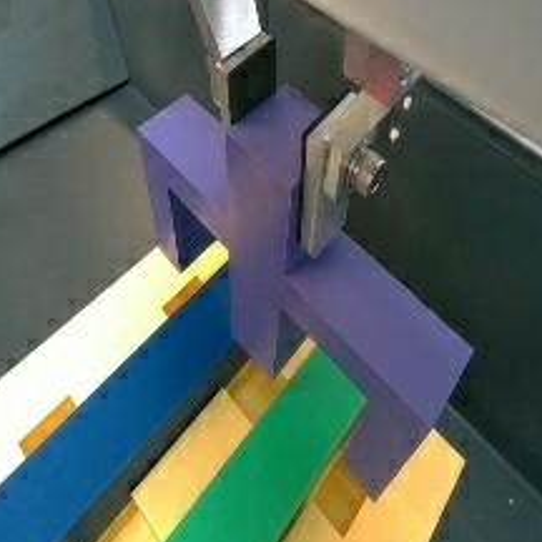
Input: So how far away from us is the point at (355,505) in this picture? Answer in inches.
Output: About 9.1 inches.
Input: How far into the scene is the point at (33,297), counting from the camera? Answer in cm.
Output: About 32.5 centimetres.
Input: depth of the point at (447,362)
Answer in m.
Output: About 0.131 metres.
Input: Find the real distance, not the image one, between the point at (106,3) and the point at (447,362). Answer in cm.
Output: About 49.0 centimetres.
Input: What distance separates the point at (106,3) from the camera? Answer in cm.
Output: About 45.9 centimetres.
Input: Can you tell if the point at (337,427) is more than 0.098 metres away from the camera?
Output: Yes.
